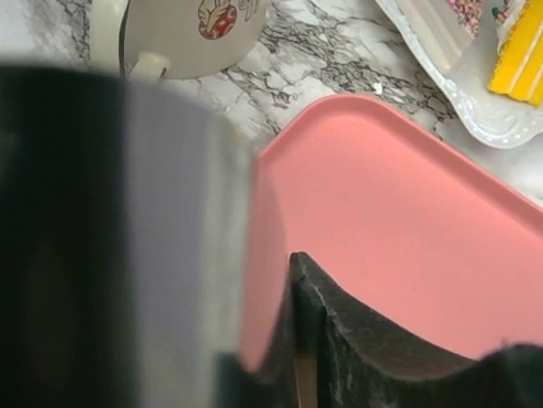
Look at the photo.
The spot at (x=449, y=221) is at a depth of 265mm.
A string stretched from the spot at (x=455, y=243) to the spot at (x=500, y=85) would measure 101mm.
The camera sees the spot at (x=500, y=85) at a depth of 293mm.
The spot at (x=455, y=243) has a depth from the camera of 260mm.
The distance between the camera and the spot at (x=374, y=55) comes out to 312mm.
The spot at (x=206, y=5) has a depth from the camera of 250mm.
The depth at the spot at (x=405, y=152) is 281mm.
In camera coordinates, the spot at (x=419, y=101) has a depth of 300mm.
